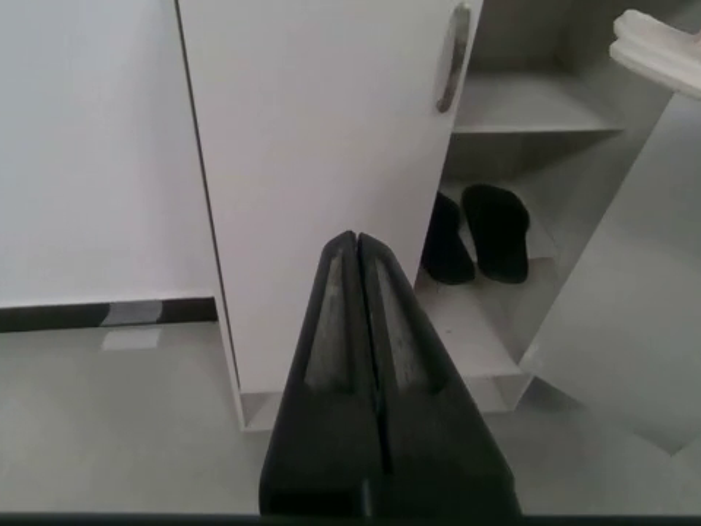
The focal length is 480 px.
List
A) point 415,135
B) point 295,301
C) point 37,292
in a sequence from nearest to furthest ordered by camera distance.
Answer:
1. point 415,135
2. point 295,301
3. point 37,292

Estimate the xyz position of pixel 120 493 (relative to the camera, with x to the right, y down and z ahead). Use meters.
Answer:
(-0.394, 0.394, 0.773)

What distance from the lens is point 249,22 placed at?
1.371 feet

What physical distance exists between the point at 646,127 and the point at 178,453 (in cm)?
88.0

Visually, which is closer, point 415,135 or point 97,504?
point 415,135

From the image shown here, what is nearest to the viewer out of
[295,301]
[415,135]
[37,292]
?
[415,135]

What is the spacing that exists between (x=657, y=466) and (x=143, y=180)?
1103mm

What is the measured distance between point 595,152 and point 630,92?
9.1 cm

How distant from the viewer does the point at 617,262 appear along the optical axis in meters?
0.705

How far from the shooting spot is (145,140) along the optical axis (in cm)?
72.5

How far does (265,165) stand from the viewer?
528 mm

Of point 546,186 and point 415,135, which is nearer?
point 415,135

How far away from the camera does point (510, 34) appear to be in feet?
2.551

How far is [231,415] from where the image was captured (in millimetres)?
893

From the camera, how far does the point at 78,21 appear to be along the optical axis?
1.952 ft

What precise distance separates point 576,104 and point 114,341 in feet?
3.075

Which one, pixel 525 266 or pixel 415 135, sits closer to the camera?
pixel 415 135

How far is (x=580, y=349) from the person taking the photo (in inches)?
31.66

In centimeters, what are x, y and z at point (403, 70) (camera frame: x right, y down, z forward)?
(5.2, -19.1, 47.9)

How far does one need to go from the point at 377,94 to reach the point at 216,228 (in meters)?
0.252

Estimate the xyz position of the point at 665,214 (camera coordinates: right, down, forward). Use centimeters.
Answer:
(40.8, -6.3, 64.2)

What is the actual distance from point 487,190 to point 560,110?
0.182 metres

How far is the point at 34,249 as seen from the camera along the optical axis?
824 mm
